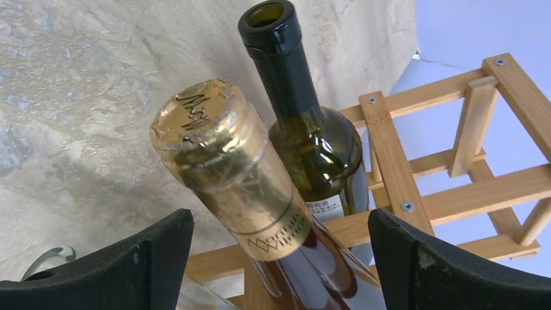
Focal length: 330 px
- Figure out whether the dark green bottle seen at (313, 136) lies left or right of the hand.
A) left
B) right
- B
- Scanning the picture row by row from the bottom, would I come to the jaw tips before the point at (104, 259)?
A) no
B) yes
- A
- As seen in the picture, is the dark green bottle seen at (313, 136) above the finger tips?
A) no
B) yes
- B
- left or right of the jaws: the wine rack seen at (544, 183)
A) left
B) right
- B
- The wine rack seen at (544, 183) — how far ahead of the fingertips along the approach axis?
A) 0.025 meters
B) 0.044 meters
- B
